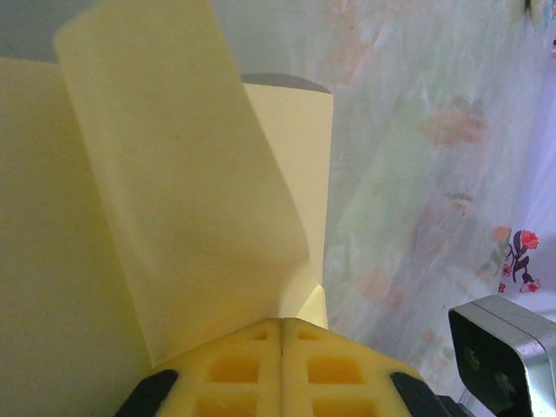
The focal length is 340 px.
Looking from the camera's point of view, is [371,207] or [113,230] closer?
[113,230]

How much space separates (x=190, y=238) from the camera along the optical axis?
0.07 meters

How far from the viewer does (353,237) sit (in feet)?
0.41

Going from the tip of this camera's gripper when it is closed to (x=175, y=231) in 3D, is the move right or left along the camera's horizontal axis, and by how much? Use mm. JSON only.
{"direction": "left", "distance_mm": 20}

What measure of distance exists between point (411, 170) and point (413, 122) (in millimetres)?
22

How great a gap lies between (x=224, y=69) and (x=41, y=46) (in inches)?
1.15

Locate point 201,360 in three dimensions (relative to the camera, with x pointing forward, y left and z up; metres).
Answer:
(0.068, 0.015, -0.031)

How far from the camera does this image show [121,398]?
0.07 meters

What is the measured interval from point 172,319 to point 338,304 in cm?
7.4

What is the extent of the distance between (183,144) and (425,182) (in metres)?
0.14

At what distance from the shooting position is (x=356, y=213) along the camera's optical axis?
0.401 feet

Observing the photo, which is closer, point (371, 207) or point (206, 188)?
point (206, 188)

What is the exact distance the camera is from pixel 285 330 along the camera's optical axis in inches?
3.20

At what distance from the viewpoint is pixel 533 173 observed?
0.53 meters

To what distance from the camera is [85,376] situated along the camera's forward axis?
2.30 inches

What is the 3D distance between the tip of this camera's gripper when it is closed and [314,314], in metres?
0.02

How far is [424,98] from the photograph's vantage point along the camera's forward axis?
0.491 feet

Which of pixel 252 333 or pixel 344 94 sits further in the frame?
pixel 344 94

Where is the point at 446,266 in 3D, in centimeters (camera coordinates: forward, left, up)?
(24.0, -11.9, -4.1)

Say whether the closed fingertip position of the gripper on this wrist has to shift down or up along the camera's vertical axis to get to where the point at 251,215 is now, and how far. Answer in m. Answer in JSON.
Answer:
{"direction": "up", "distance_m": 0.028}

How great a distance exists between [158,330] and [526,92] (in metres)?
0.46

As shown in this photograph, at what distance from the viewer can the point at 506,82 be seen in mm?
279

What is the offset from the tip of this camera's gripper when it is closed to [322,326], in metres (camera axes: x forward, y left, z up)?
(0.022, -0.014, -0.011)

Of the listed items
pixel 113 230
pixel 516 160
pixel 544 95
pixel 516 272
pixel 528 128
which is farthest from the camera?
pixel 516 272

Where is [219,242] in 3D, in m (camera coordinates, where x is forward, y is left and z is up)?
(0.070, 0.012, -0.007)

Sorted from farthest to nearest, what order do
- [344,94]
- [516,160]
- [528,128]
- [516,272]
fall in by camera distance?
[516,272] → [528,128] → [516,160] → [344,94]
